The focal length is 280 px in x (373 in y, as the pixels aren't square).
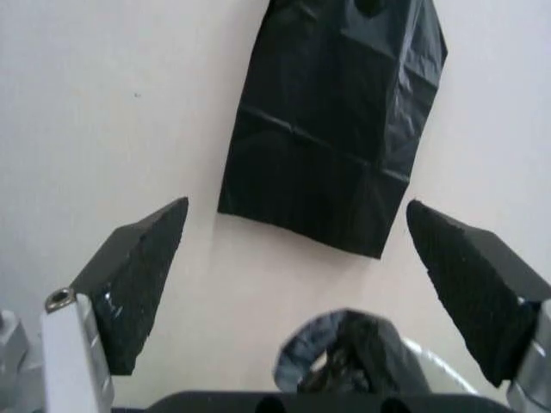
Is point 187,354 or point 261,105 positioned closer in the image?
point 261,105

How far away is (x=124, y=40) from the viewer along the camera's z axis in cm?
35.9

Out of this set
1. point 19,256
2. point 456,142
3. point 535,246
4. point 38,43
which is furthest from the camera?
point 535,246

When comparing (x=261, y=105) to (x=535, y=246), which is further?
(x=535, y=246)

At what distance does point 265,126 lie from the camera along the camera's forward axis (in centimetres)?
40.1

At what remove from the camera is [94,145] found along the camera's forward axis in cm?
39.0

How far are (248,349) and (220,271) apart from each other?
5.93 inches

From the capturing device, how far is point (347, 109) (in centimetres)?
41.7

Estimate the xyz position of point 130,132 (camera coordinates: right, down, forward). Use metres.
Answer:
(-0.206, -0.083, 0.394)

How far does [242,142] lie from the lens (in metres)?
0.402

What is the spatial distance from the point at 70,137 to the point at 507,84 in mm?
719

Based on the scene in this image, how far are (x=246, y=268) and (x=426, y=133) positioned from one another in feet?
1.212

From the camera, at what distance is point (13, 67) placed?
34.5 centimetres

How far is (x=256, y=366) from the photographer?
572 millimetres

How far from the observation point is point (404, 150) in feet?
1.505

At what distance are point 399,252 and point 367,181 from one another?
0.172 meters

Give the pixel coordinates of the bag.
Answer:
(344, 348)

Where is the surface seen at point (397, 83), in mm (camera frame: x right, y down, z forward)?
(189, -145, 422)
